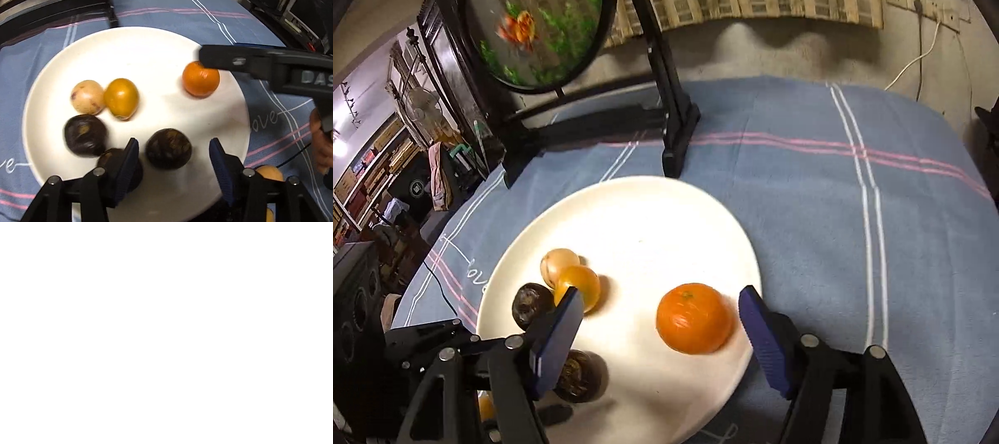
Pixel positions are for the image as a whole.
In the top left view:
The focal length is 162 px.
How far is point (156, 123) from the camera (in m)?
0.176
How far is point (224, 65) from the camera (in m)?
0.103
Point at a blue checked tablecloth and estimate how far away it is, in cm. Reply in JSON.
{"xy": [162, 0], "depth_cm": 34.9}
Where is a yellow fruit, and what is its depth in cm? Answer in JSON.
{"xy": [120, 98], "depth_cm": 14.9}
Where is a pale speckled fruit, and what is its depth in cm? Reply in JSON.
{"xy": [87, 97], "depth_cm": 14.7}
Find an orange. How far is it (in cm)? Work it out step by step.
Pixel: (200, 79)
Edges: (182, 73), (217, 88)
Size in the image = sqrt((217 - 182)**2 + (88 - 73)**2) = 38 px
Actual size ~ 4.4 cm
Depth = focal length * actual size / size in the image = 162 * 4.4 / 38 = 18.8 cm
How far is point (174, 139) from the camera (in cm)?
14.4
